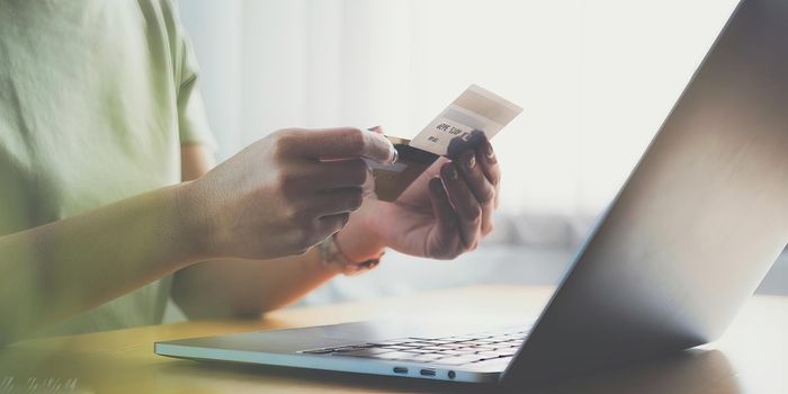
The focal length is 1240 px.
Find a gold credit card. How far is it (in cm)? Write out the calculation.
Position in the image: (444, 139)
Edge pixels: (375, 186), (503, 98)
Apparent size = sqrt((503 - 375)^2 + (186 - 98)^2) = 155 px
True size: about 12.2 cm
Depth = focal length * true size / apparent size = 1240 * 12.2 / 155 = 97.6 cm
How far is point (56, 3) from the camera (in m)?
1.102
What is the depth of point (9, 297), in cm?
90.6
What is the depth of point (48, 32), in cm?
108.5
